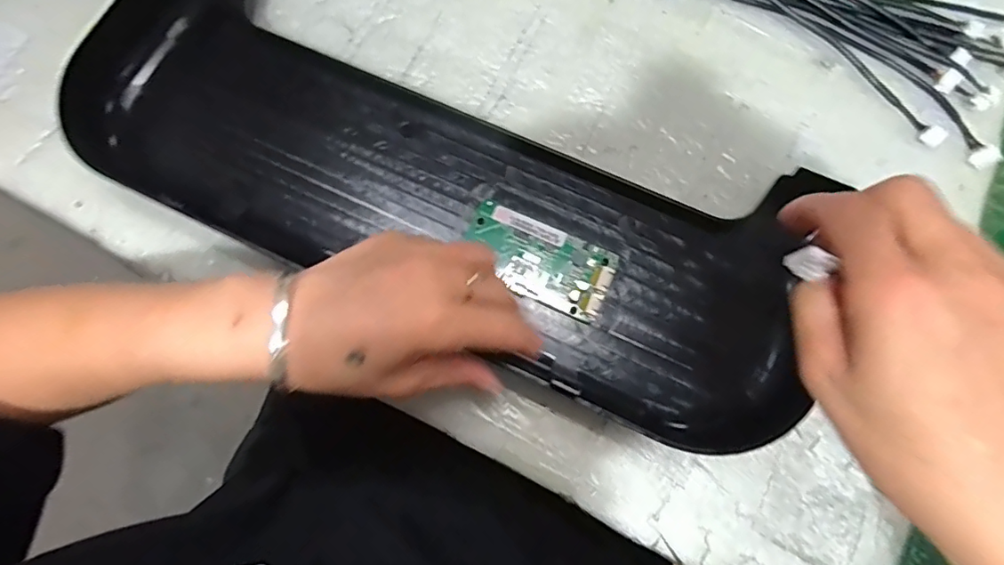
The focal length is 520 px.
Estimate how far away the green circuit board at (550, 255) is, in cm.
32.8
